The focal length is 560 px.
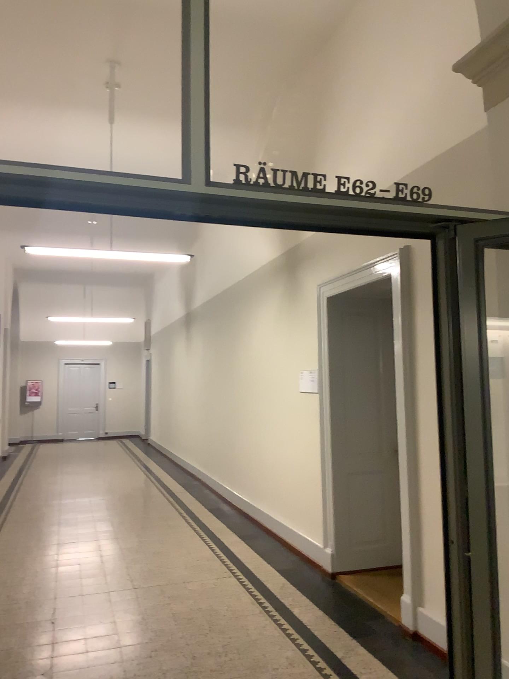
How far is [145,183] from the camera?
5.11 ft

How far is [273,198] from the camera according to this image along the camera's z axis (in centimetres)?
168

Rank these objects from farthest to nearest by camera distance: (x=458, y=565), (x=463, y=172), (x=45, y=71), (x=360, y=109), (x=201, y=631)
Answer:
(x=360, y=109) > (x=201, y=631) > (x=463, y=172) > (x=458, y=565) > (x=45, y=71)

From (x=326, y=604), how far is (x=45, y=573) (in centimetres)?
234

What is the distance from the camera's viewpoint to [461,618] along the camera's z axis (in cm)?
164

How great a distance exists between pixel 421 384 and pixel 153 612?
242cm

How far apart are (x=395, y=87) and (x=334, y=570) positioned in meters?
3.76

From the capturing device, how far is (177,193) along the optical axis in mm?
1590

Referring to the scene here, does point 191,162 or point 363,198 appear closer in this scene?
point 191,162

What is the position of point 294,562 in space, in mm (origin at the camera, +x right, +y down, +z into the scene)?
(360, 2030, 4969)

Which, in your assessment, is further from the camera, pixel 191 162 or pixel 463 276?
pixel 463 276

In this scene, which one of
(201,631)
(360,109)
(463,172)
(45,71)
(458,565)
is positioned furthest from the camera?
(360,109)

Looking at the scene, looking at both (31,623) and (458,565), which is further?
(31,623)

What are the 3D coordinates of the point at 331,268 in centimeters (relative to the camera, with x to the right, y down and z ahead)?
(65, -54, 470)

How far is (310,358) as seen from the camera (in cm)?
488

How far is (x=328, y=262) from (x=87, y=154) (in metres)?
3.39

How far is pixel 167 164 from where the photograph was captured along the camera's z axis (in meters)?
1.60

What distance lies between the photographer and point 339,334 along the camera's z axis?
16.0 ft

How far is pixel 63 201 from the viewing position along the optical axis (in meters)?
1.52

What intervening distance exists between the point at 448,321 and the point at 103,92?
4.05 feet

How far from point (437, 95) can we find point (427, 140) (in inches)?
10.5

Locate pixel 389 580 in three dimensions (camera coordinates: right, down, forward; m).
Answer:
(1.07, 1.95, 4.42)

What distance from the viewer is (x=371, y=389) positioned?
4965 mm
